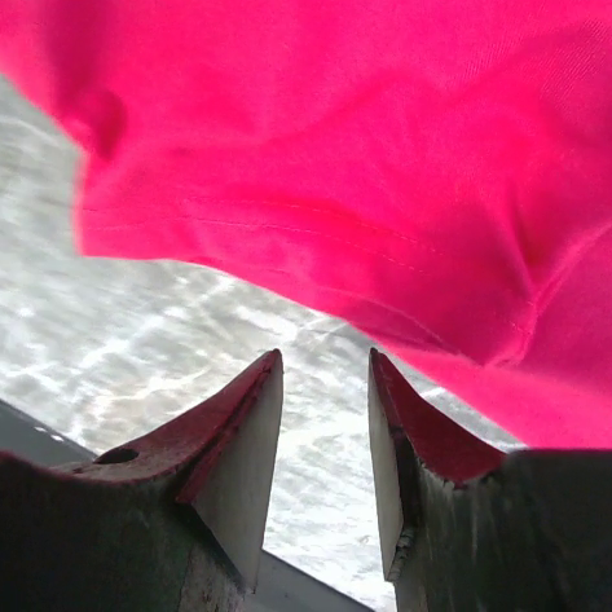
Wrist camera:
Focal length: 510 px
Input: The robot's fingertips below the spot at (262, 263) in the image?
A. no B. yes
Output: B
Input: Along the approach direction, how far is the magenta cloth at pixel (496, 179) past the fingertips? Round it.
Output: 2cm.
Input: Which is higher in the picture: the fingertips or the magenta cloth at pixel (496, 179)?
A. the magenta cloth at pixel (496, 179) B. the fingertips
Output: A
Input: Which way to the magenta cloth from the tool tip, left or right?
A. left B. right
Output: B
